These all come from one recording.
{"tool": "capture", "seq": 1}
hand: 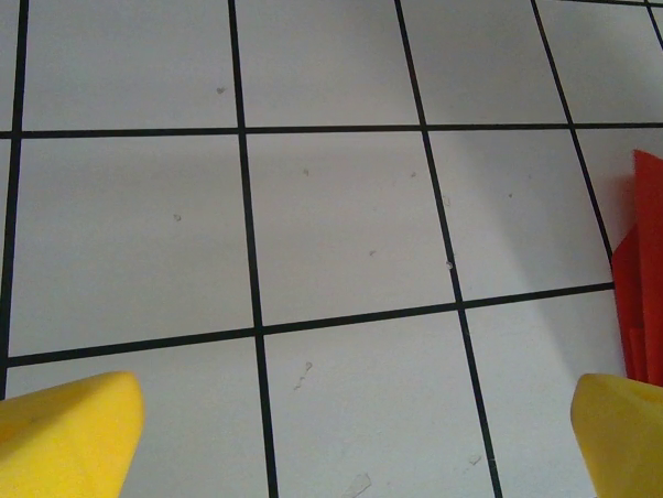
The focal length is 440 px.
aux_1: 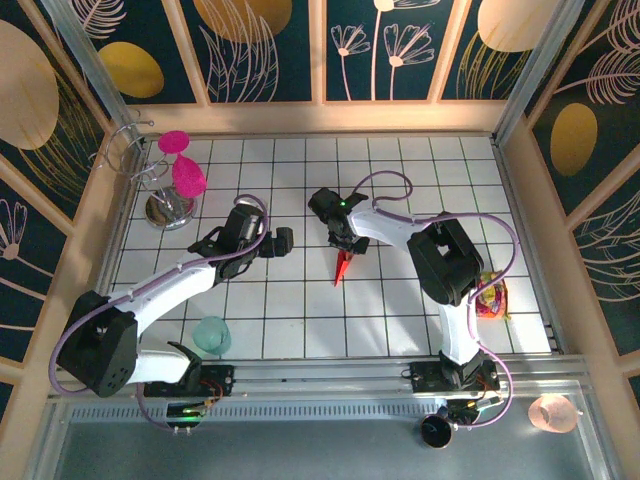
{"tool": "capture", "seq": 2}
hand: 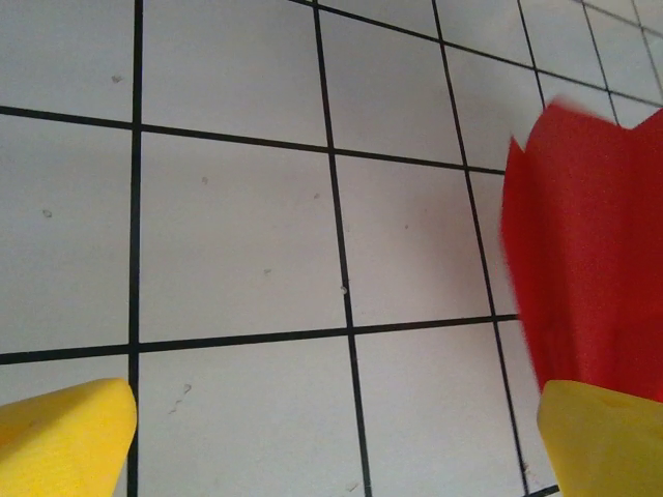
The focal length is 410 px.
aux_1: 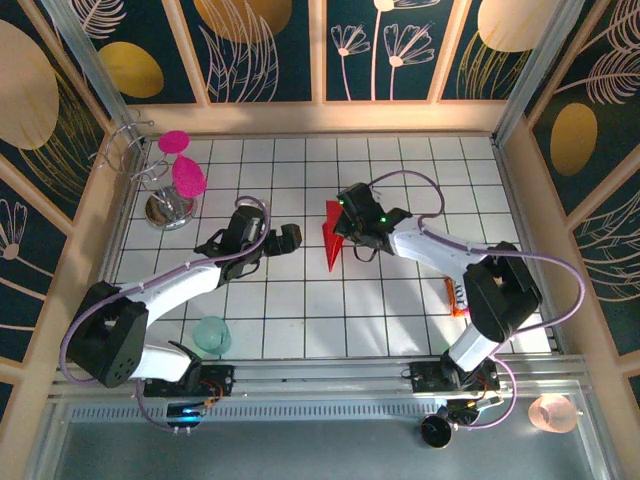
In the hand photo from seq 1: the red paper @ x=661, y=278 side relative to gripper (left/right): right
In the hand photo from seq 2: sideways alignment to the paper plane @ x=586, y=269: right by 112 mm
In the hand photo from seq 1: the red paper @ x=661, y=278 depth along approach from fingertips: 138 mm
